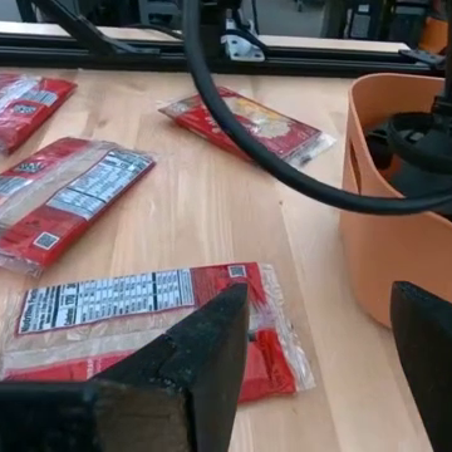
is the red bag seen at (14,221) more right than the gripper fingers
No

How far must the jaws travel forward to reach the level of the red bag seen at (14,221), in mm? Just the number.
185

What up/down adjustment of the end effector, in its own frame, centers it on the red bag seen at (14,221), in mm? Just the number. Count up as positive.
-45

